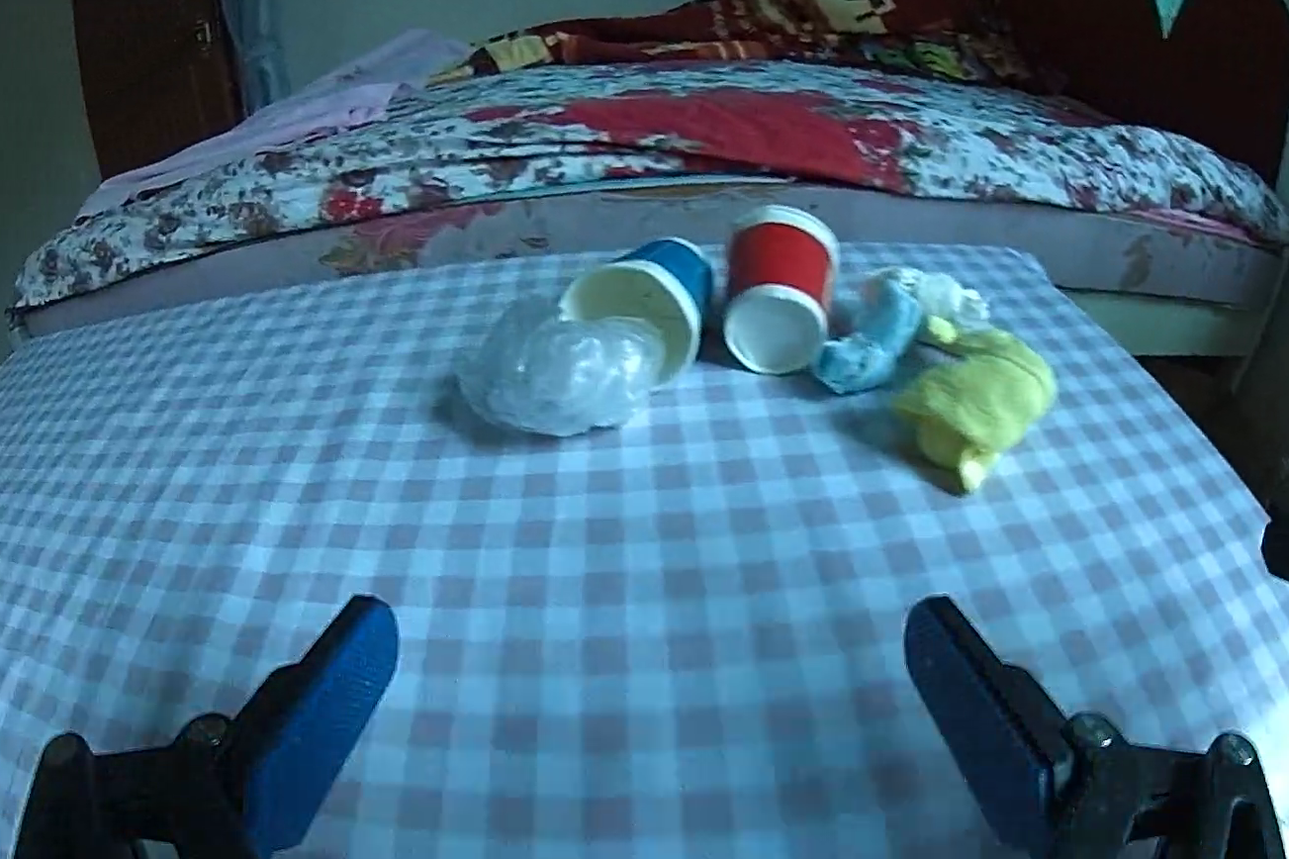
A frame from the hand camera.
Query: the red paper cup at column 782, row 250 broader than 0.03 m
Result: yes
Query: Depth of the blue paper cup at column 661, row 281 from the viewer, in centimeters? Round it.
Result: 27 cm
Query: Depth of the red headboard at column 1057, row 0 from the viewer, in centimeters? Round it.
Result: 91 cm
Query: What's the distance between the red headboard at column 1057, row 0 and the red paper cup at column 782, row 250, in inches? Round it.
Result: 56 in
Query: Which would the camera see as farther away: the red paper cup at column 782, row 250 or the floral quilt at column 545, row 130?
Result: the floral quilt
